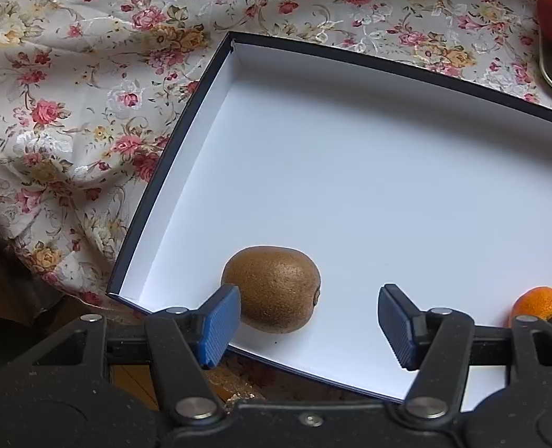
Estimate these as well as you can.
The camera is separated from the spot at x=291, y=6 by 311 millimeters.
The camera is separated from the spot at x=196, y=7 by 281 millimeters.
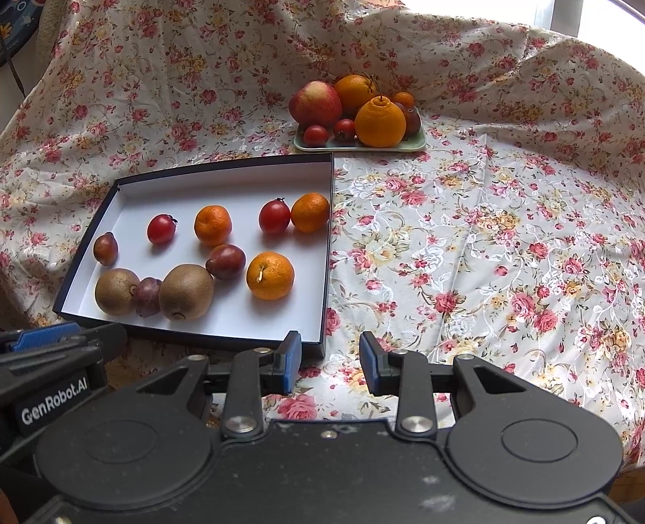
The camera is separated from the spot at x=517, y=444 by 43 millimeters.
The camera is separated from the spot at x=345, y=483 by 41 millimeters.
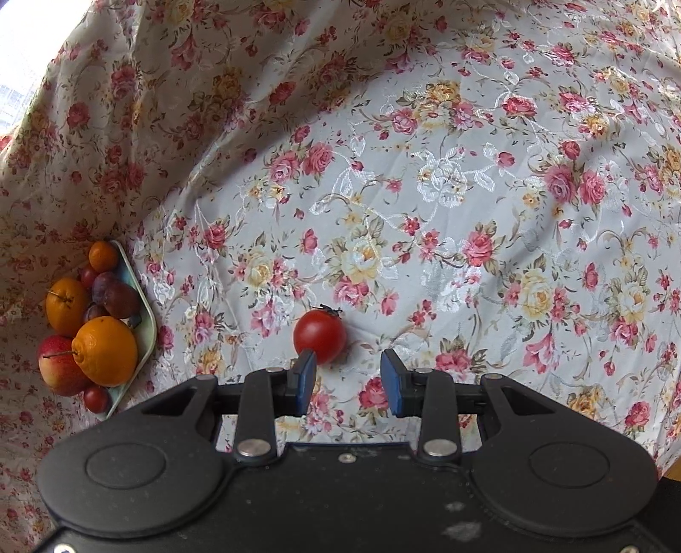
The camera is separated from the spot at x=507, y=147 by 194 millimeters.
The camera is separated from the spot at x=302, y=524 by 38 millimeters.
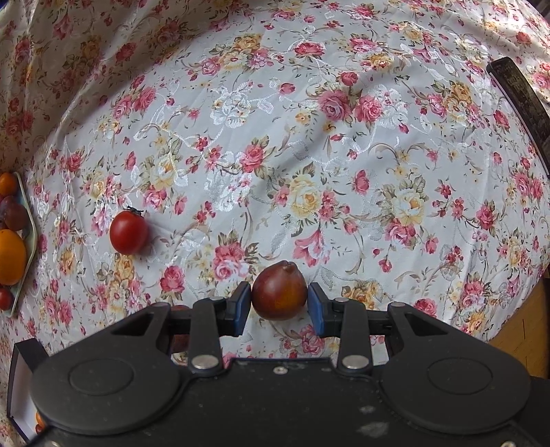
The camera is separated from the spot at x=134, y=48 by 186 millimeters.
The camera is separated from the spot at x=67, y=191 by 194 millimeters.
